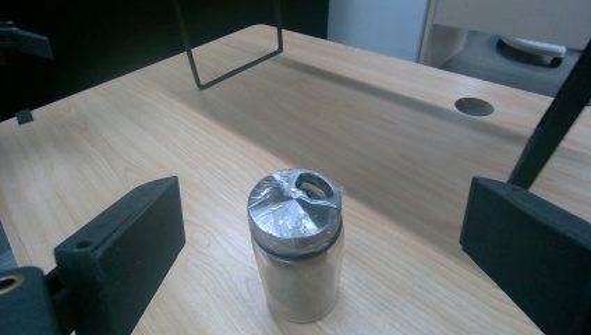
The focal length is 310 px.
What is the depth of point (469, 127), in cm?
43.5
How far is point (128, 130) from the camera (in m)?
0.497
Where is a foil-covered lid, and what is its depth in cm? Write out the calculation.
Location: (294, 198)
Opposite edges: (248, 213), (340, 213)
Size in pixels = 340 − 248 = 92 px
Physical size ≈ 5.8 cm
Distance = focal length × physical size / size in pixels = 310 × 5.8 / 92 = 19.5 cm
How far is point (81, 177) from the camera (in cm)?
41.4
